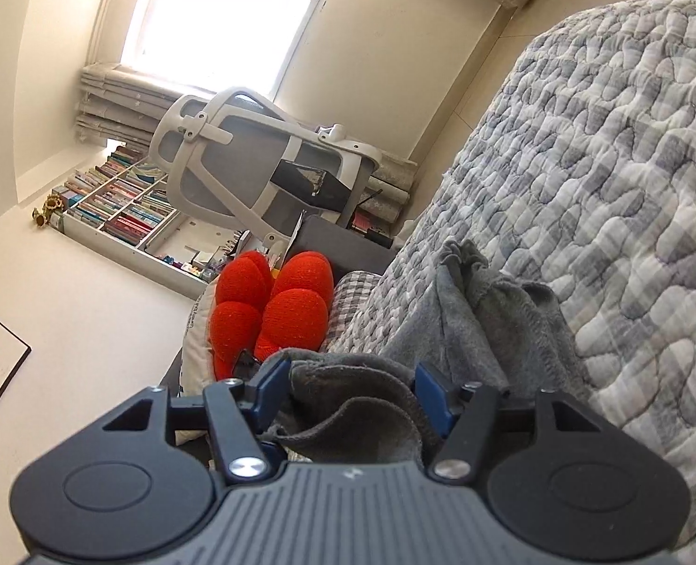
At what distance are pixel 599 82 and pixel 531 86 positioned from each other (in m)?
0.092

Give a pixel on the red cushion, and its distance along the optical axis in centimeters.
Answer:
[272, 309], 67.5 centimeters

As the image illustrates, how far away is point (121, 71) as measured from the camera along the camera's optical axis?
173.2cm

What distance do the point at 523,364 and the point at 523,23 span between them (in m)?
1.978

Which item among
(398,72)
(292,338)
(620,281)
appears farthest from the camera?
(398,72)

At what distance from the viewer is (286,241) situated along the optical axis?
113.9 centimetres

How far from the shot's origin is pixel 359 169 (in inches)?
46.06

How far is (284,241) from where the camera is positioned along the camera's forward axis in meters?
1.138

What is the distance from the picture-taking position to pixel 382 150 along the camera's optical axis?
80.43 inches

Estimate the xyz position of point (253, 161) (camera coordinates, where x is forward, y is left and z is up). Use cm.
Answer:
(108.3, 31.3, 40.0)

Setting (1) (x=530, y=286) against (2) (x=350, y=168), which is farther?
(2) (x=350, y=168)

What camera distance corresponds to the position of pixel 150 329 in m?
1.370

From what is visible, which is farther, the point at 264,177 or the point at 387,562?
the point at 264,177

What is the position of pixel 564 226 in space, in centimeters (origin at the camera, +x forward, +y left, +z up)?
(14.8, -10.7, 2.8)

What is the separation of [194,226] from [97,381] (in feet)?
4.150

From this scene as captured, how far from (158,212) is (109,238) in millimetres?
365

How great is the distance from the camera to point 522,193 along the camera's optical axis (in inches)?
7.68

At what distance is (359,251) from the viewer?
972mm
